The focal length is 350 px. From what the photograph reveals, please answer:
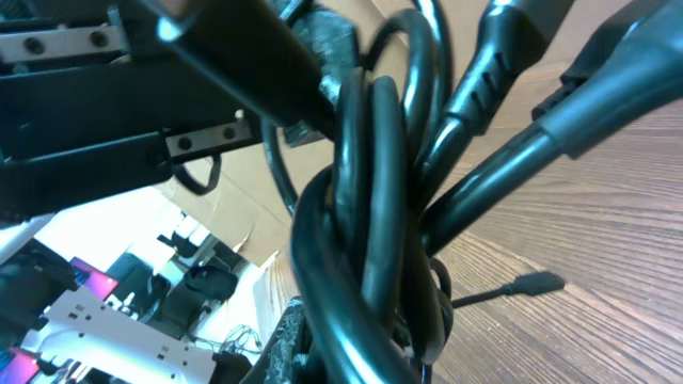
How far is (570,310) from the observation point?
1.113ft

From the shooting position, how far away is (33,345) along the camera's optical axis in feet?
1.141

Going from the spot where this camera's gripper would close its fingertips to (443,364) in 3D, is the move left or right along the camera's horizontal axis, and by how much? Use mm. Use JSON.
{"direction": "right", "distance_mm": 122}

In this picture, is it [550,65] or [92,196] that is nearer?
[92,196]

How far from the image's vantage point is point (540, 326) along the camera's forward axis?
0.350 meters

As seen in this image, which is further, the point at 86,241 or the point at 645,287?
the point at 86,241

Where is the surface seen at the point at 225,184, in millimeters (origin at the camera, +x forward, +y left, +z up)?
(947, 309, 16)

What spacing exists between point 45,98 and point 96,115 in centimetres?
1.5

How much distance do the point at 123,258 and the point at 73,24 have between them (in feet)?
11.732

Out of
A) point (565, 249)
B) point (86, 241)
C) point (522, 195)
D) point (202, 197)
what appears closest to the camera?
point (565, 249)

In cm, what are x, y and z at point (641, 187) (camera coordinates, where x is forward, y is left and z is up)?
(36.9, -32.5, 0.3)

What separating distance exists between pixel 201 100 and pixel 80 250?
3.659 m

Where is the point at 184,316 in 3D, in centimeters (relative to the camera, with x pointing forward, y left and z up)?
(320.9, 143.9, -117.6)

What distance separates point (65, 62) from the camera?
0.123m

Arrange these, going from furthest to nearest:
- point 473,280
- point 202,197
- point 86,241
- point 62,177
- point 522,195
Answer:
point 86,241, point 202,197, point 522,195, point 473,280, point 62,177

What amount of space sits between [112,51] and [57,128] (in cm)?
3.4

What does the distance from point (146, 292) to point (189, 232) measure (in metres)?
2.168

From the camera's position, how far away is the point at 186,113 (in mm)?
144

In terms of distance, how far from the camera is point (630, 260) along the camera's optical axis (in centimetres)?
33.1

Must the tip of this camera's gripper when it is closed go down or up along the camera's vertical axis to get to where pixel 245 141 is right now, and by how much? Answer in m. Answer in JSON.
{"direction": "up", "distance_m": 0.057}

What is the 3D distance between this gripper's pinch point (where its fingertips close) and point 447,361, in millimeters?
368

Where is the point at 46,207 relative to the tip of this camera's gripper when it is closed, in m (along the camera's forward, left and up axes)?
(0.023, 0.100, 0.029)

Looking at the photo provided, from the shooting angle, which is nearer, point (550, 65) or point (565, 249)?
point (565, 249)

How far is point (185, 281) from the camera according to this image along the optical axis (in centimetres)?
324.3

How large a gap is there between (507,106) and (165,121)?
66.0 cm

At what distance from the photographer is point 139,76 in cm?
13.1

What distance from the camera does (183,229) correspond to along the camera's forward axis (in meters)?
1.410
